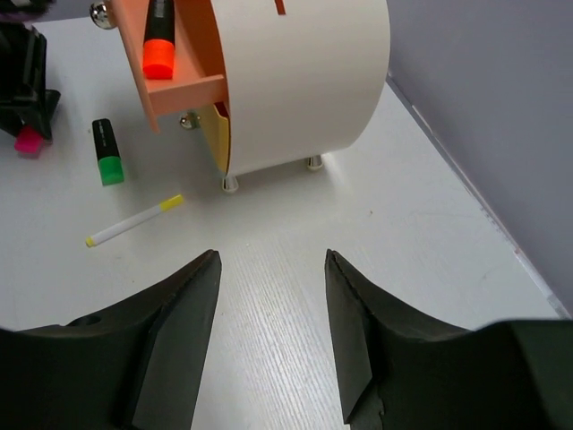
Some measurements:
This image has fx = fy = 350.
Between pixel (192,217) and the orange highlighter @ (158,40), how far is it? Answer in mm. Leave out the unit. 209
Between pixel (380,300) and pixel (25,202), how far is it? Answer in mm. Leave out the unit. 482
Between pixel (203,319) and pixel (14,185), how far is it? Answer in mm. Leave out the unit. 447
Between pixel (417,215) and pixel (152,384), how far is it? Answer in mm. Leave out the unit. 482
